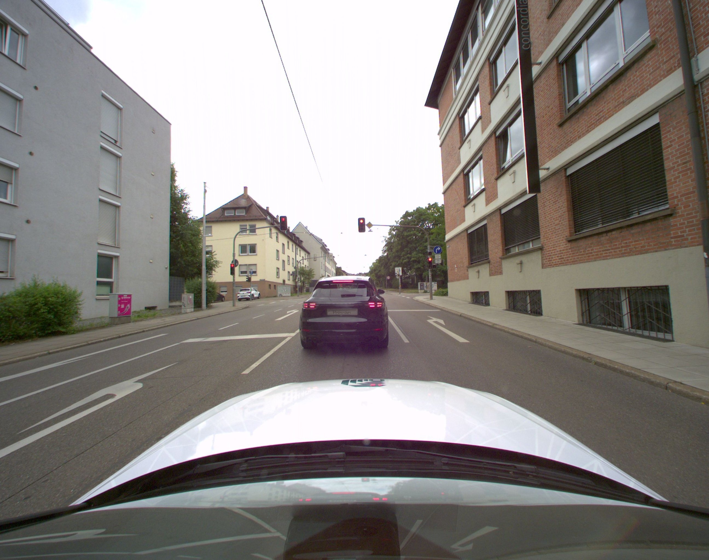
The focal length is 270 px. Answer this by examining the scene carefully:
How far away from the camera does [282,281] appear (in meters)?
45.5

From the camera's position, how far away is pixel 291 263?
169ft

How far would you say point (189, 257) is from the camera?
19739 millimetres

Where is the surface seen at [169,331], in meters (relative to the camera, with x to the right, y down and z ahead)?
(-7.01, 1.93, 9.81)

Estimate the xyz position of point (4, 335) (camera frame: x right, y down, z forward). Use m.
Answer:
(-10.34, 1.64, 7.73)

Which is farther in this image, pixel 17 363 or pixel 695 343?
pixel 17 363

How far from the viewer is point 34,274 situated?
34.8ft

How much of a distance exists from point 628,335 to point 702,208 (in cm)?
287

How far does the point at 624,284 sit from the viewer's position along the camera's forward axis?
21.3 ft

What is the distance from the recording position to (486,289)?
13.7 m

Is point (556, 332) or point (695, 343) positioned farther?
point (556, 332)

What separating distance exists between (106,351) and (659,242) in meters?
13.4

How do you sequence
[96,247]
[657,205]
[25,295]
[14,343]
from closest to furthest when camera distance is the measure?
1. [657,205]
2. [14,343]
3. [25,295]
4. [96,247]

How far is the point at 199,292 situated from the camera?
17.7 metres

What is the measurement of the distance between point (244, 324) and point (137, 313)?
8.82 m

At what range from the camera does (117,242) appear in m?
14.4

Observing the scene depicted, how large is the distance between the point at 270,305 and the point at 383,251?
3535 cm

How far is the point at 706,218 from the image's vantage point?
4.92 meters

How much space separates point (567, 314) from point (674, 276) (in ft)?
10.1

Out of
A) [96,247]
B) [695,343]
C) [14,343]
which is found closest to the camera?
[695,343]

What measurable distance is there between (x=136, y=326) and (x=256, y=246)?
2825 centimetres

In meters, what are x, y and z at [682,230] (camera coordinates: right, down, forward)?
(6.47, -0.94, 5.31)
